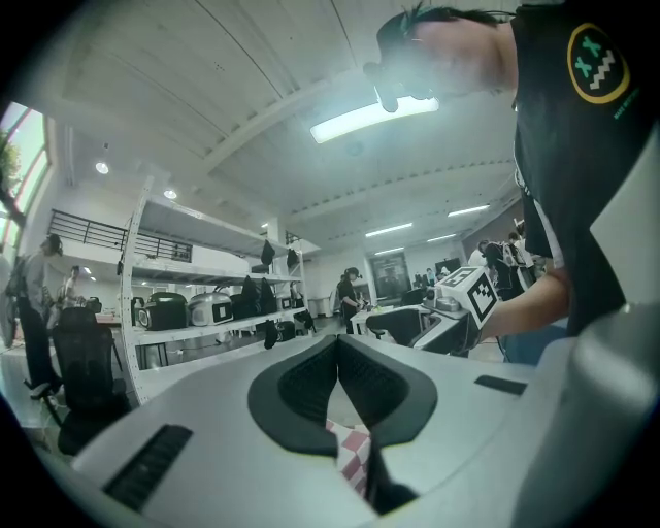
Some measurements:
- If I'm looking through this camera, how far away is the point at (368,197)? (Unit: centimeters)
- 264.8 centimeters from the camera.
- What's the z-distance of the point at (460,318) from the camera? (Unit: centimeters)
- 15.7 centimeters, roughly.
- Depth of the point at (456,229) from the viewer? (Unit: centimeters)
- Estimated at 498.1 centimeters.
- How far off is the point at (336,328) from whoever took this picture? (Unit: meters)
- It's about 3.857 meters away.
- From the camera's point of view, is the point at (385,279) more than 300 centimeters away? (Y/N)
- Y
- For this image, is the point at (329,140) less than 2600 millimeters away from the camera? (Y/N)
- Y
